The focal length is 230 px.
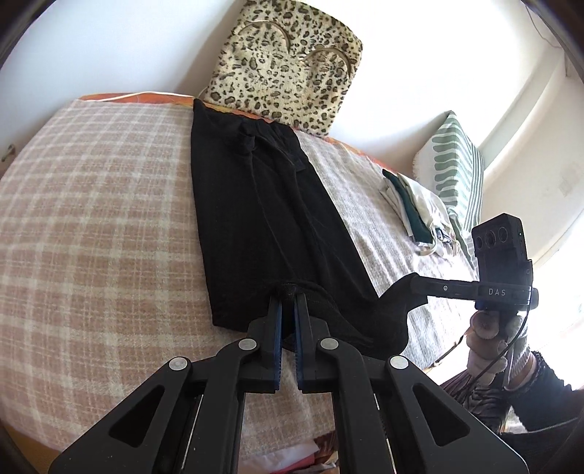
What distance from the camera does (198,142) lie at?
1.005ft

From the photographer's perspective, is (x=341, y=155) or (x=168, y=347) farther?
(x=341, y=155)

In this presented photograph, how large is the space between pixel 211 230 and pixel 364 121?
2.438ft

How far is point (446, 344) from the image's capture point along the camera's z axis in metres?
0.298

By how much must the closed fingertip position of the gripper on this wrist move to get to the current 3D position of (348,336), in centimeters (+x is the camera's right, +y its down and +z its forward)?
(4.6, 3.7, 2.4)

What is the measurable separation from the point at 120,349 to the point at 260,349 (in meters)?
0.134

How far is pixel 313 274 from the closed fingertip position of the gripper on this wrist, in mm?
124

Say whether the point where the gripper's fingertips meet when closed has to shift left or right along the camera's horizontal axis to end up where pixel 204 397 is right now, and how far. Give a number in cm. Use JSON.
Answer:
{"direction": "left", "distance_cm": 2.5}

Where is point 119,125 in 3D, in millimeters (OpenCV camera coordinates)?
(-291, -200, 268)

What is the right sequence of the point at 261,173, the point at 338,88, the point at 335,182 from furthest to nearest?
the point at 338,88, the point at 335,182, the point at 261,173

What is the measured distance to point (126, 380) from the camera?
4.38 inches

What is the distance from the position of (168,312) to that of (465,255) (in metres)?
0.926

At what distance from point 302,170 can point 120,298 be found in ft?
1.118

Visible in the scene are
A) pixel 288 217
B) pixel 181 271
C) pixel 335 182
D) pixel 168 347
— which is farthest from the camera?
pixel 335 182

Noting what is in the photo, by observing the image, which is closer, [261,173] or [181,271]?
[181,271]

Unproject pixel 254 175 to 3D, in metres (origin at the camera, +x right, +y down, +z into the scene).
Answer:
(-0.049, -0.095, 0.313)

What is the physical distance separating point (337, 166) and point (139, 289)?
0.466m

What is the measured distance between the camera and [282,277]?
228 millimetres

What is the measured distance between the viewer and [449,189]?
75.4 centimetres

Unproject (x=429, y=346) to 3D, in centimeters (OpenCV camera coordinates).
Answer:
(22.1, 16.6, 27.3)

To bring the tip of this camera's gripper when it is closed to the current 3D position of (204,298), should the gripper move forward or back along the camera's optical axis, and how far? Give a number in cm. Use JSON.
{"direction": "forward", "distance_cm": 5.5}

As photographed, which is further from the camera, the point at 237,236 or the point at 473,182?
the point at 473,182

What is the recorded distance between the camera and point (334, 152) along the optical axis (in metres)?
0.544

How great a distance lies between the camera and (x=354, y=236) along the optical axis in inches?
13.68

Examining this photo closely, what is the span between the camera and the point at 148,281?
0.169 meters

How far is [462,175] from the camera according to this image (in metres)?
0.768

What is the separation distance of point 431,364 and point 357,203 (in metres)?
0.328
